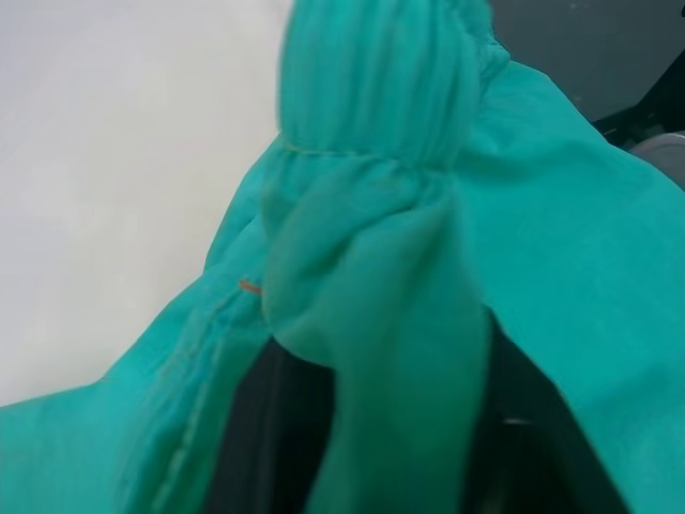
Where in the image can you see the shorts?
(375, 320)

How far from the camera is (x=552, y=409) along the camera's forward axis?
64mm
